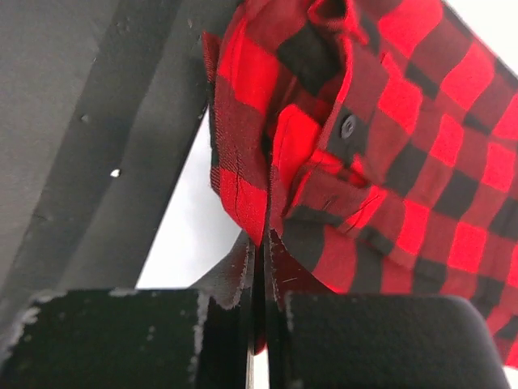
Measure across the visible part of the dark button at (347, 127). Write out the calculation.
True span ≈ 1.5 cm
Opposite edges: (342, 138), (353, 116)
Span in pixels = √((353 - 342)² + (138 - 116)²) = 25 px
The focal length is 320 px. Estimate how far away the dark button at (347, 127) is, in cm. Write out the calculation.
Distance = focal length · true span / span in pixels = 320 · 1.5 / 25 = 19.2 cm
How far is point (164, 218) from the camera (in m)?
0.191
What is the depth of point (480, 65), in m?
0.266
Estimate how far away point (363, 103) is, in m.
0.199
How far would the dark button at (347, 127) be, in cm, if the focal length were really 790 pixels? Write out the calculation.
Distance = focal length · true span / span in pixels = 790 · 1.5 / 25 = 47.4 cm
